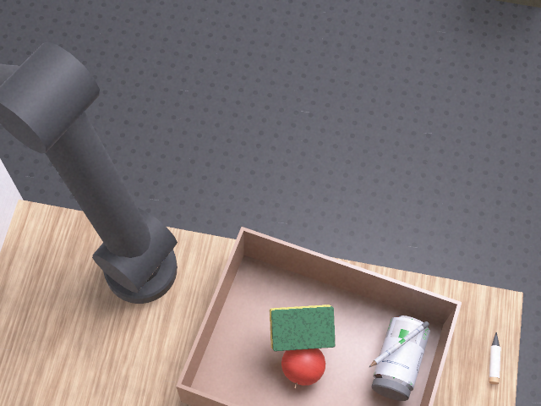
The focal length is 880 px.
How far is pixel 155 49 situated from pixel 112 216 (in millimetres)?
1503

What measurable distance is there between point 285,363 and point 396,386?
0.191 meters

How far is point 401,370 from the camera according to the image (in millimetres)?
1483

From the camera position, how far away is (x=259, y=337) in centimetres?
157.5

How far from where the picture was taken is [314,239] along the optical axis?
2521mm

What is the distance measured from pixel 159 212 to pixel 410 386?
1.231 metres

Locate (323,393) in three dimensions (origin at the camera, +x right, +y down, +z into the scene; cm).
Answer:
(9.3, 33.4, 153.6)

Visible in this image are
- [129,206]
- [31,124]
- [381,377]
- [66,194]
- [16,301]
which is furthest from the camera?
[66,194]

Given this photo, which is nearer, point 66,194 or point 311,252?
point 311,252

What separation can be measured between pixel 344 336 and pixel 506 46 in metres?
1.571

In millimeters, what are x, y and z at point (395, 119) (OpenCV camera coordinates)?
(383, -256, 2693)

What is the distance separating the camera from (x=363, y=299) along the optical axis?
1.609 metres

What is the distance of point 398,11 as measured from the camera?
2.863m

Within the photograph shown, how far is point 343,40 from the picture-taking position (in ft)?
9.224

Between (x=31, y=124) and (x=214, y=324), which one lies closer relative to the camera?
(x=31, y=124)

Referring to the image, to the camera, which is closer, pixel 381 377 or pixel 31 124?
pixel 31 124

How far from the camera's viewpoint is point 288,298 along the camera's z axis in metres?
1.607

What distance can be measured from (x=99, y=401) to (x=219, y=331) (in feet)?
0.792

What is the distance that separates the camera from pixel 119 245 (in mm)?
1443

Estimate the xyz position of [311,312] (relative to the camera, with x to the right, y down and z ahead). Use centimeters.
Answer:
(6.9, 18.4, 147.2)

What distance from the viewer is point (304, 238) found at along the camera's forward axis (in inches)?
99.31

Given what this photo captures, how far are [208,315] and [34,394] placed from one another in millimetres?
345

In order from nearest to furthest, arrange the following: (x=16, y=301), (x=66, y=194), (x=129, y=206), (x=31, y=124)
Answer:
(x=31, y=124)
(x=129, y=206)
(x=16, y=301)
(x=66, y=194)
